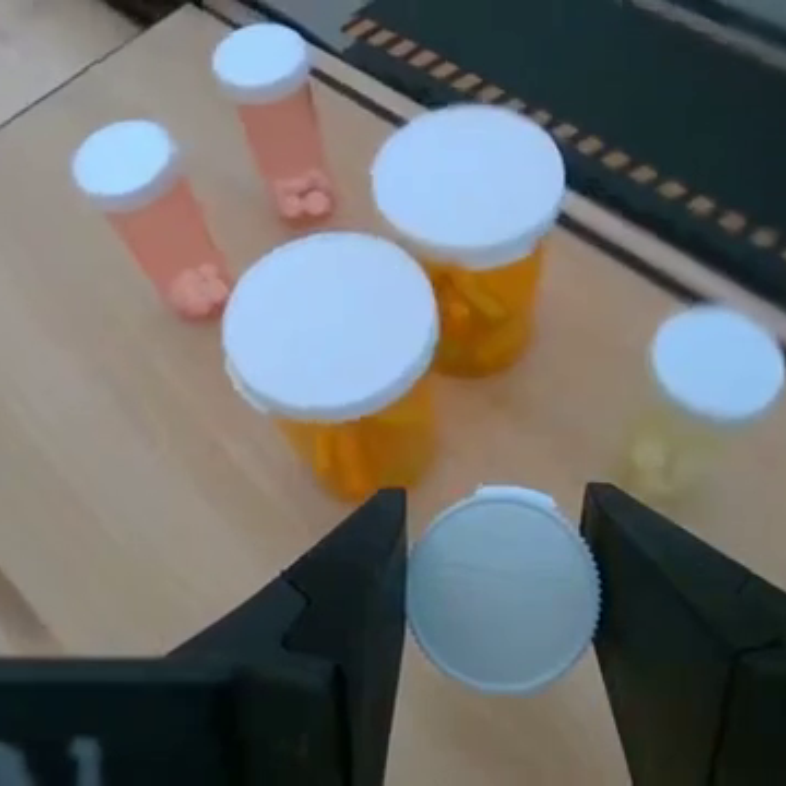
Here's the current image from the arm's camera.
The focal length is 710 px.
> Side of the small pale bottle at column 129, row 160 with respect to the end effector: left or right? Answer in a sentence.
With respect to the fingers, the small pale bottle at column 129, row 160 is located on the left.
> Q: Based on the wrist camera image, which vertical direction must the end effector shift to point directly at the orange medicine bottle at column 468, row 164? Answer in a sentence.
To line up on the orange medicine bottle at column 468, row 164, the camera view shows the gripper should go up.
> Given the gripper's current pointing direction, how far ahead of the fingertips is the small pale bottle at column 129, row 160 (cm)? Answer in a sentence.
Along where the gripper points, the separation between its tips and the small pale bottle at column 129, row 160 is 9.4 cm.
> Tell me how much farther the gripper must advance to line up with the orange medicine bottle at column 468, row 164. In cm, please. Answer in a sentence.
Moving straight along its axis, the tool tip reaches the level of the orange medicine bottle at column 468, row 164 after 7.7 cm.
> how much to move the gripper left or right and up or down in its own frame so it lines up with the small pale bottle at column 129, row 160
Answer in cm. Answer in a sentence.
The sideways and vertical offset from the gripper's axis to the small pale bottle at column 129, row 160 is 8.6 cm left and 4.9 cm up.
